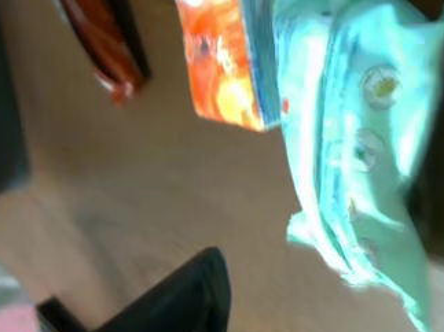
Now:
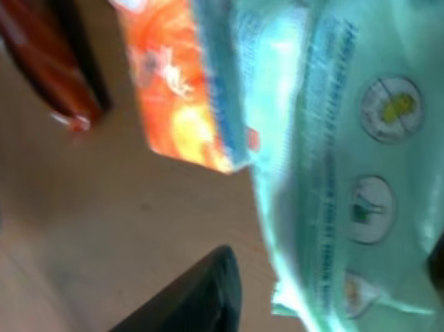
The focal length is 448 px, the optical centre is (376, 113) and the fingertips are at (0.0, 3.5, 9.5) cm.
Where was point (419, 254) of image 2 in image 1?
[397, 183]
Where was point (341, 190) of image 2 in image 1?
[347, 138]
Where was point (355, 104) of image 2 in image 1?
[359, 83]
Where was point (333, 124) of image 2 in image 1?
[344, 96]
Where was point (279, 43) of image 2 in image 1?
[310, 40]
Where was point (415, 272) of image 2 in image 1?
[394, 196]
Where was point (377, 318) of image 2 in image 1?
[367, 225]
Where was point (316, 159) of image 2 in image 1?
[332, 119]
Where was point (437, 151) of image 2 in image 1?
[412, 116]
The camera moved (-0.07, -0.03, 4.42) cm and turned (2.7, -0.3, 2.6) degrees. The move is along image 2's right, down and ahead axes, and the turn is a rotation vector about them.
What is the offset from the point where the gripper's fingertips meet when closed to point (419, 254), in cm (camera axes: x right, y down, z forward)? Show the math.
Same point in image 1: (397, 183)
Lens distortion: small
With the camera's turn undone = (397, 183) rotated by (-2.7, 0.3, -2.6) degrees = (403, 204)
Shift in y = 204 - 254 = -50 px
Pixels from centre = 204 - 113 = 91 px
Depth = (focal length · move down - pixels from centre · move ahead) / shift = (448 · (-0.03) - 91 · 4.42) / (-50) = (-13.44 - 402.22) / (-50) = -415.66 / (-50) = 8.3 cm
Right of the camera = (x - centre x) · depth / focal length = (419 - 376) · 8.3 / 448 = 0.8 cm
Down from the camera = (y - centre y) · depth / focal length = (254 - 113) · 8.3 / 448 = 2.6 cm
From the fingertips = (right, down, depth) - fingertips = (0.8, 2.6, 8.3) - (0.0, 3.5, 9.5) = (0.8, -0.9, -1.2) cm
Would closing now pinch that exact spot? maybe
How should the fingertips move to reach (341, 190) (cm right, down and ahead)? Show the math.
Same point in image 1: (347, 138)
Lens distortion: small
With the camera's turn undone = (347, 138) rotated by (-2.7, 0.3, -2.6) degrees = (351, 160)
Shift in y = 160 - 190 = -30 px
Pixels from centre = 160 - 113 = 47 px
Depth = (focal length · move down - pixels from centre · move ahead) / shift = (448 · (-0.03) - 47 · 4.42) / (-30) = (-13.44 - 207.74) / (-30) = -221.18 / (-30) = 7.4 cm
Right of the camera = (x - centre x) · depth / focal length = (341 - 376) · 7.4 / 448 = -0.6 cm
Down from the camera = (y - centre y) · depth / focal length = (190 - 113) · 7.4 / 448 = 1.3 cm
From the fingertips = (right, down, depth) - fingertips = (-0.6, 1.3, 7.4) - (0.0, 3.5, 9.5) = (-0.6, -2.2, -2.1) cm
Would closing now pinch that exact spot? no
